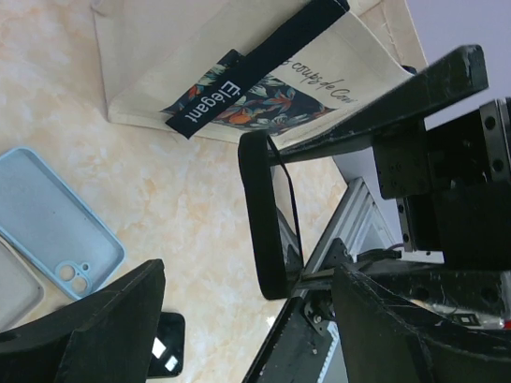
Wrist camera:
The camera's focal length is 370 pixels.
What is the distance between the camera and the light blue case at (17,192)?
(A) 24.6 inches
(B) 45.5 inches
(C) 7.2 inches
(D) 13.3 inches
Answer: (D)
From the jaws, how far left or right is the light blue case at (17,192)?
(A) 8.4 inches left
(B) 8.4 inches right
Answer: (A)
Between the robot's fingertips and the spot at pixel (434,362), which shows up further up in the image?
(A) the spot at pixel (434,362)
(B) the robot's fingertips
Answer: (B)
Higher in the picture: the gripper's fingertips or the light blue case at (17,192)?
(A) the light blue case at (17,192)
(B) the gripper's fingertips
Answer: (A)
